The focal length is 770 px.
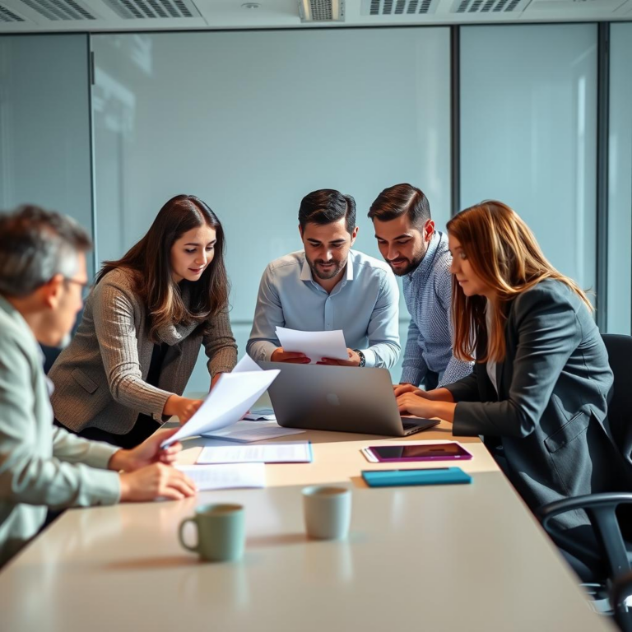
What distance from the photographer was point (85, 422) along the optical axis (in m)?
2.49

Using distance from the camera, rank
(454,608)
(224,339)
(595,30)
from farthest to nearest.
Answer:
(595,30)
(224,339)
(454,608)

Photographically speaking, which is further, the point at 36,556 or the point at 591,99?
the point at 591,99

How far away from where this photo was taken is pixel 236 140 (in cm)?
448

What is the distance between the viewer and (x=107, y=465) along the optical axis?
1.60 meters

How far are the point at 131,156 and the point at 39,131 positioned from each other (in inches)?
22.1

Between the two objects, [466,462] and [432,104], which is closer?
[466,462]

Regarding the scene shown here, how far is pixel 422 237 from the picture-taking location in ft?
9.57

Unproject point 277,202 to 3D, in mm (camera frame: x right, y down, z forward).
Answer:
(-223, -665, 4516)

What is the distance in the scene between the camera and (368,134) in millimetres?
4469

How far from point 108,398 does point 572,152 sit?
10.3 ft

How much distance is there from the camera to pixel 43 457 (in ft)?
4.46

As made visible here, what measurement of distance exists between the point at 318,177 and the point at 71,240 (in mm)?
3307

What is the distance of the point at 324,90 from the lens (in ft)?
14.6

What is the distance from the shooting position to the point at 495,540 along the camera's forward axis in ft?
4.13

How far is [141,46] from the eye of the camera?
175 inches

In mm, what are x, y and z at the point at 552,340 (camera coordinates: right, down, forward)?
(589, 60, 1929)

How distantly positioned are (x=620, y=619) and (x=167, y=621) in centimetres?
79

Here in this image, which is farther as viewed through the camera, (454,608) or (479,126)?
(479,126)

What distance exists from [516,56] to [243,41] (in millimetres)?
1558

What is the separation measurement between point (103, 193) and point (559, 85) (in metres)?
2.71

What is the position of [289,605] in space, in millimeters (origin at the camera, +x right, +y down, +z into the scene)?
(-36, 385, 1031)

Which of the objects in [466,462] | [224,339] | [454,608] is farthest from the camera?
[224,339]
